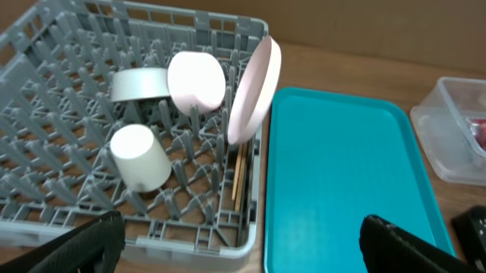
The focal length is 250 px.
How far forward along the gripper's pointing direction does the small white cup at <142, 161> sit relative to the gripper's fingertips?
~21.1 cm
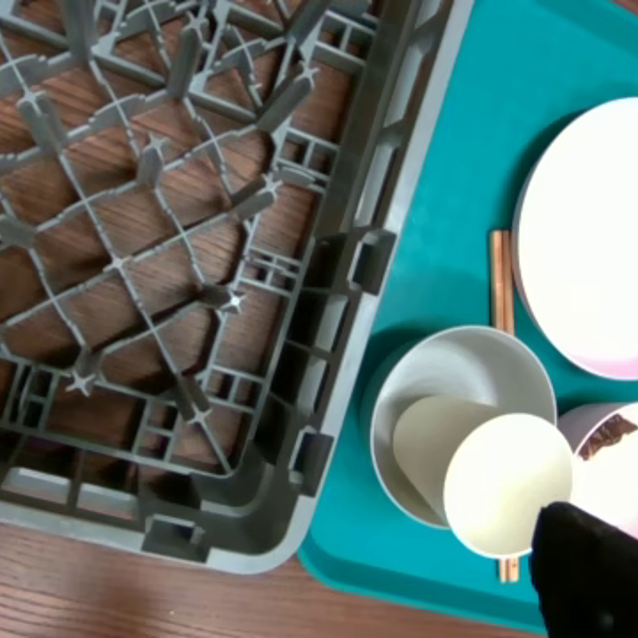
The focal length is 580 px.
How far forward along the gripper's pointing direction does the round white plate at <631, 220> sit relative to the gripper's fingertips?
~31.6 cm
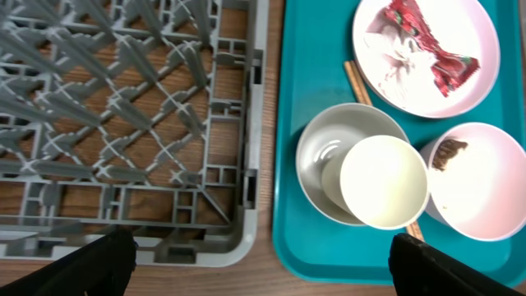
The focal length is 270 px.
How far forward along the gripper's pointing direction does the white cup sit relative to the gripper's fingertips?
~11.6 cm
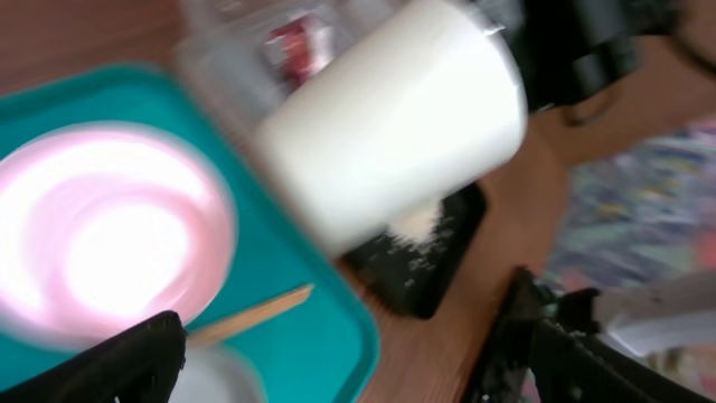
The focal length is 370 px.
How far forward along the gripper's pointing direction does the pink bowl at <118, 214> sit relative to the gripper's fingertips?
~20.9 cm
